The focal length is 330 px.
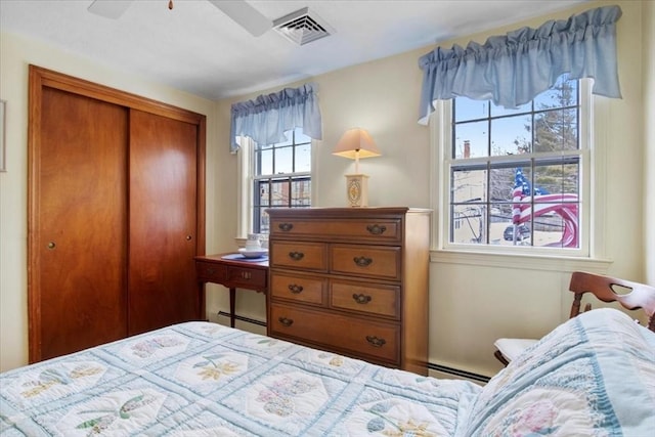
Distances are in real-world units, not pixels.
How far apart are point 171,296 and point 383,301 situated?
2.25 meters

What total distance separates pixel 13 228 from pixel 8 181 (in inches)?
12.7

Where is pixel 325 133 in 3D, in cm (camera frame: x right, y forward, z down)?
(-1, 284, -73)

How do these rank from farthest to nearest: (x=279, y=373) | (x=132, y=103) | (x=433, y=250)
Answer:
(x=132, y=103) > (x=433, y=250) > (x=279, y=373)

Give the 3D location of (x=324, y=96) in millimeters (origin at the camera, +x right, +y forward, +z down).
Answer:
(-22, 2846, -1048)

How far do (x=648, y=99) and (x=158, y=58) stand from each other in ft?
10.5

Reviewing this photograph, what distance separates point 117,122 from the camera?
2844 millimetres

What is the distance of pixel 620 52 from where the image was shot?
180 cm

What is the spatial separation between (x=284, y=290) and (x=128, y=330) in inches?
64.2

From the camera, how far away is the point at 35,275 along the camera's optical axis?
235 cm

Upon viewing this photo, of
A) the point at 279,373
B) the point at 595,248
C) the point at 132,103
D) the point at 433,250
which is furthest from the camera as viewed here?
the point at 132,103

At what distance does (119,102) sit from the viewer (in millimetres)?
2805

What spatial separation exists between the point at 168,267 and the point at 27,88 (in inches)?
68.3

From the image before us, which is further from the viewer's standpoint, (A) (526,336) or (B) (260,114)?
(B) (260,114)

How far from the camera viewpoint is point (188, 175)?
3375mm

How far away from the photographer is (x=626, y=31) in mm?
1786

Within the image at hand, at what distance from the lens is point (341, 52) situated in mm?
2494

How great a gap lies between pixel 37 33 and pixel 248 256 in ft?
7.01

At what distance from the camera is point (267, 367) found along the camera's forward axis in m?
1.20

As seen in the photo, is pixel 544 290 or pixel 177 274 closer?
pixel 544 290

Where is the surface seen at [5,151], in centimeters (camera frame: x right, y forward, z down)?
(-217, 223, -45)

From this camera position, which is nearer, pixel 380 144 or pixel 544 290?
pixel 544 290

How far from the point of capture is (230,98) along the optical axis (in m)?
3.47
